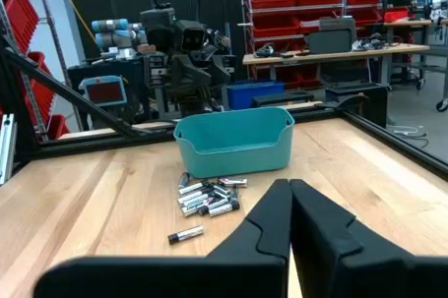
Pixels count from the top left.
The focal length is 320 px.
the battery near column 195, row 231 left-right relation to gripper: Left
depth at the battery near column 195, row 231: 15 inches
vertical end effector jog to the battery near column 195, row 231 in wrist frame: Down 8 inches
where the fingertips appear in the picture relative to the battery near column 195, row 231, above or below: Above
